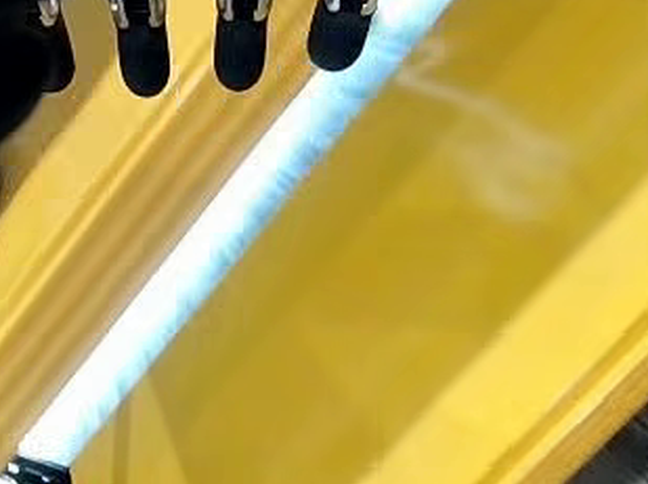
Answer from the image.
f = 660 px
How do the spot at (489,229) and the spot at (359,162) compare, which is closer to the camera?
The nearer one is the spot at (489,229).
Straight-line distance, the spot at (464,254) to the spot at (149,260)?
About 34.4 cm.
which one closer to camera, the spot at (91,438) or the spot at (464,254)?
That's the spot at (464,254).
